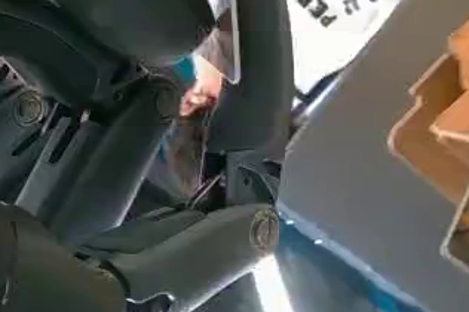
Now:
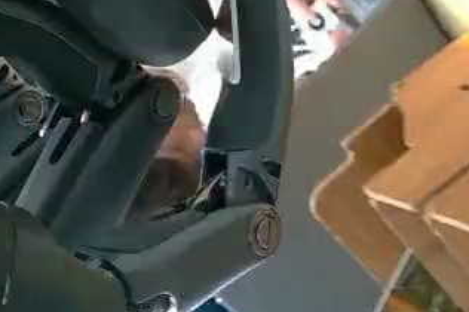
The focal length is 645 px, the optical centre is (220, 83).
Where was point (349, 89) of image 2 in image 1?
[418, 31]
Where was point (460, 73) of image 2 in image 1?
out of view
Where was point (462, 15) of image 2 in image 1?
out of view
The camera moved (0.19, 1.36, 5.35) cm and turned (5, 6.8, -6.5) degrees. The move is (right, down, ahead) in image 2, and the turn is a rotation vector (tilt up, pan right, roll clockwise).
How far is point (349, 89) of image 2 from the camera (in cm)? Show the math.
Same point in image 1: (418, 31)
Lens distortion: small
Without the rotation = (418, 31) rotated by (-5, -6.8, 6.5) degrees = (338, 106)
Parallax in y = 106 − 89 = 17 px
Pixels from centre = 106 − 83 = 23 px
Depth = (focal length × move down − pixels from centre × move ahead) ÷ parallax = (645 × 1.36 − 23 × 5.35) ÷ 17 = (877.2 − 123.05) ÷ 17 = 754.15 ÷ 17 = 44.4 cm
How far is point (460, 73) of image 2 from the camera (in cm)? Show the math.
Same point in image 1: out of view, so can't triangulate
Estimated depth ≈ 23.2 cm
